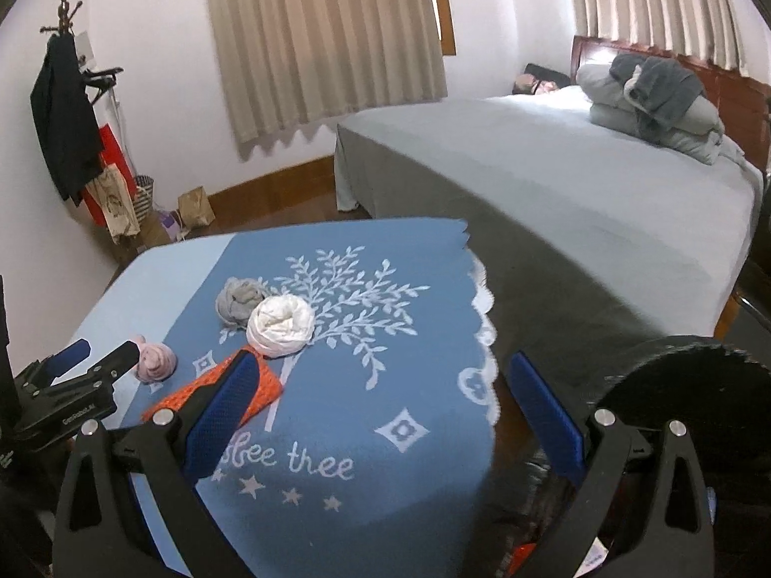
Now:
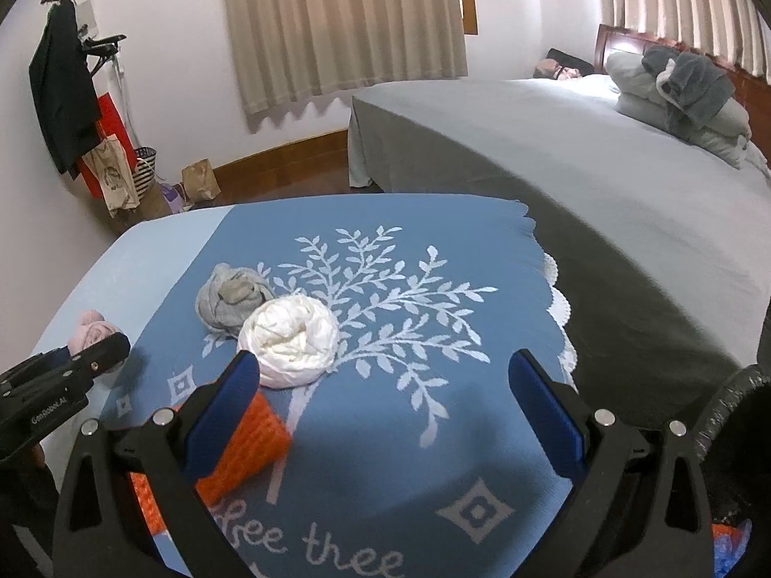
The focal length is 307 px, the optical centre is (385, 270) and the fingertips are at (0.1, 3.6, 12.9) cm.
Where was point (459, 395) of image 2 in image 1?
[394, 356]
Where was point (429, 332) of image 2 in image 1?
[377, 318]
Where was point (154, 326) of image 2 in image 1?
[179, 327]
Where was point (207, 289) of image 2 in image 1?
[224, 293]
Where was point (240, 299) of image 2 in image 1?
[248, 299]
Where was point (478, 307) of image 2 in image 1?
[413, 300]
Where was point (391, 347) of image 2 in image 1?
[350, 328]
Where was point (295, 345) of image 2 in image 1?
[285, 325]
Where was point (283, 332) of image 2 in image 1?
[277, 316]
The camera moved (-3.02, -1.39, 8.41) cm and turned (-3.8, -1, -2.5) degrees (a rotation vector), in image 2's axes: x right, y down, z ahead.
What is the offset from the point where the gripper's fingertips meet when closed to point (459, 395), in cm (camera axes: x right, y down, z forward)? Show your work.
Same point in image 1: (394, 356)
Lens distortion: too large to triangulate
Depth by eye ≈ 14.6 cm
Right of the camera ≈ 3.8 cm
Down from the camera ≈ 6.5 cm
From the fingertips = (right, down, depth) - fingertips = (3.8, 6.5, 14.6) - (0.1, 3.6, 12.9) = (3.7, 2.9, 1.7) cm
Between the fingers? no
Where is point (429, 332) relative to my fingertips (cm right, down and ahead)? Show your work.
Same point in image 1: (377, 318)
Lens distortion: small
With the camera's turn undone = (377, 318) rotated by (3.8, 1, 2.5) degrees = (381, 297)
Shift in x = 381 - 429 = -48 px
Pixels from centre = 381 - 385 = -4 px
Depth = (focal length * move right - pixels from centre * move ahead) / shift = (307 * (-3.02) - (-4) * 8.41) / (-48) = (-927.14 - (-33.64)) / (-48) = -893.5 / (-48) = 18.6 cm
Right of the camera = (x - centre x) * depth / focal length = (429 - 385) * 18.6 / 307 = 2.7 cm
Down from the camera = (y - centre y) * depth / focal length = (332 - 270) * 18.6 / 307 = 3.8 cm
From the fingertips = (right, down, depth) - fingertips = (2.7, 3.8, 18.6) - (0.1, 3.6, 12.9) = (2.6, 0.2, 5.7) cm
Between the fingers? no
